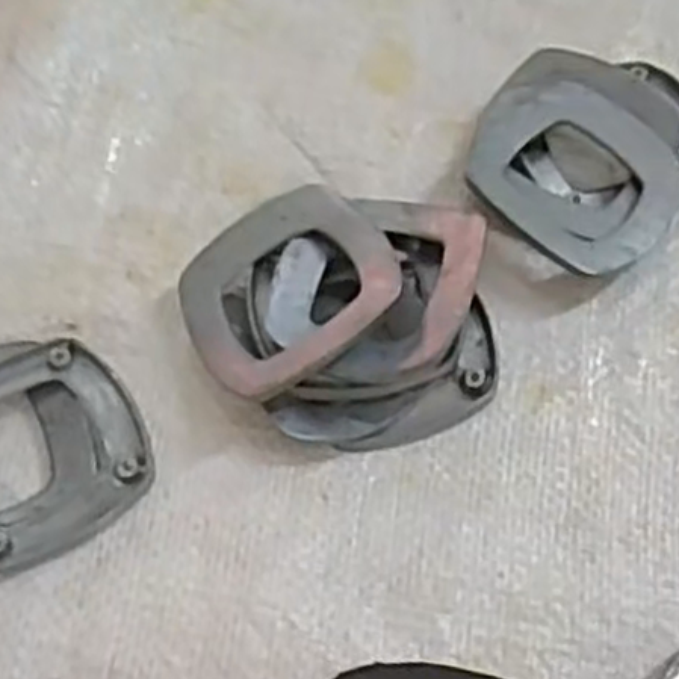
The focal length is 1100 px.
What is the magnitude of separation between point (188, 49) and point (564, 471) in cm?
18.9

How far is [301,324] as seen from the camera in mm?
313

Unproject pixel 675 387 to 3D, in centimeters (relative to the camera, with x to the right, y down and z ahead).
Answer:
(10.1, 1.5, 33.3)

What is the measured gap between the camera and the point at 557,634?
0.967 feet

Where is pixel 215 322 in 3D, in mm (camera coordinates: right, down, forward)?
(-36, -4, 324)

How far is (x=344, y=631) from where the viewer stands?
291mm

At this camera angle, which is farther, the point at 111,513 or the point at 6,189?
the point at 6,189

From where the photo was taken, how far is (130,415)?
1.022 ft

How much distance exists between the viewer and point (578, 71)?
1.205 feet

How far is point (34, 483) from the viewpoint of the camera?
0.312 metres

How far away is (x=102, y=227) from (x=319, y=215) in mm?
74

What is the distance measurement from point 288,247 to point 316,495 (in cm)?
7.3

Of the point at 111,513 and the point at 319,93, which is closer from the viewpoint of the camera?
the point at 111,513

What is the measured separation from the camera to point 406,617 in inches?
11.57

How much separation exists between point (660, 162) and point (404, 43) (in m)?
0.100

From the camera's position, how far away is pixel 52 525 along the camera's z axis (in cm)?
30.0

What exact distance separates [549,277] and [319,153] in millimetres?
85

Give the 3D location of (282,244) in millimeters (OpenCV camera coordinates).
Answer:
(-17, -27, 329)

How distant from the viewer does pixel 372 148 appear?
1.218 feet
